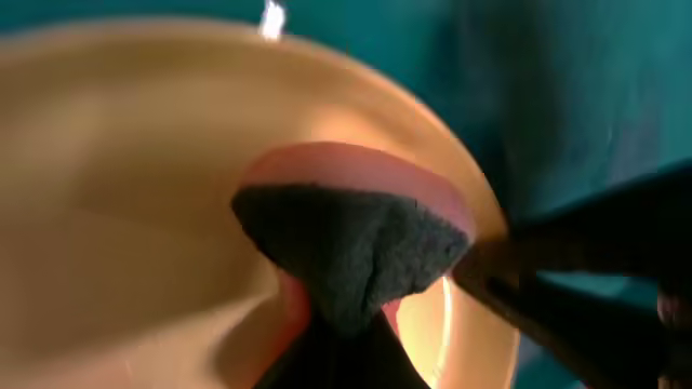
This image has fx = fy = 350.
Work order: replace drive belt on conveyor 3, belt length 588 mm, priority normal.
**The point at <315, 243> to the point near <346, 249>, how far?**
0.7 cm

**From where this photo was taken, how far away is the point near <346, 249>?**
7.8 cm

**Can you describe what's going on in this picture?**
A blurry close-up shows a soft-looking item, dark grey and pinkish red, in front of dark gripper parts at the bottom and right. Behind it is a pale, tan, rounded surface that looks like a dish or tray. The background beyond that is a dark teal.

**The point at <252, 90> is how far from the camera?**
9.0 cm

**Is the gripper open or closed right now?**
It's hard to tell, because the dark parts at the edge are blurry and partly hidden.

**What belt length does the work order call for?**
The work order calls for a belt length of 588 mm.

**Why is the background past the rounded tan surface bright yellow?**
It isn't yellow; it's dark teal.

